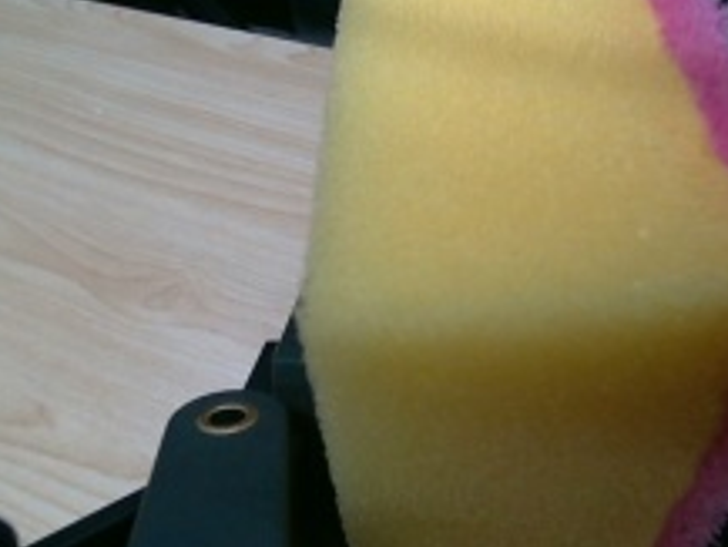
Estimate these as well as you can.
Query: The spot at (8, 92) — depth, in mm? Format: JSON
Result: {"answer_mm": 403}
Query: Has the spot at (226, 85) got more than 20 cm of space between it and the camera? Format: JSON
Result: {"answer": true}
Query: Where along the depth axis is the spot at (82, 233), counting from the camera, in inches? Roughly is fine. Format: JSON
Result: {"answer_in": 12}
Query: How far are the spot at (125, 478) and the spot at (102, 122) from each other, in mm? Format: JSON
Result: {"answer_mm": 205}
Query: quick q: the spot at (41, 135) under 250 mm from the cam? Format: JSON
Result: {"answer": false}
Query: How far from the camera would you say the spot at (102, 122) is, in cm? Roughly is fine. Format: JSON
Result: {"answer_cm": 37}
